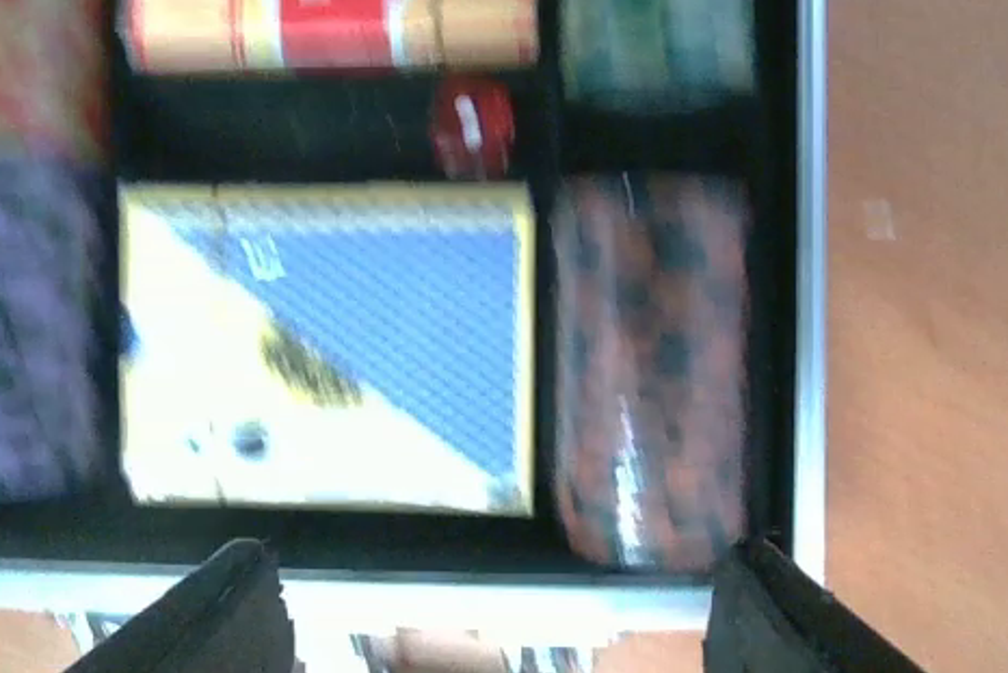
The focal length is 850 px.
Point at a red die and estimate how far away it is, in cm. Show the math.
Position in the image: (474, 122)
Opposite edges: (472, 78), (472, 178)
Span in pixels = 178 − 78 = 100 px
Actual span ≈ 2.2 cm
Depth = focal length × actual span / span in pixels = 850 × 2.2 / 100 = 18.7 cm
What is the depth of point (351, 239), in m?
0.182
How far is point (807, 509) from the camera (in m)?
0.168
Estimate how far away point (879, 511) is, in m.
0.198
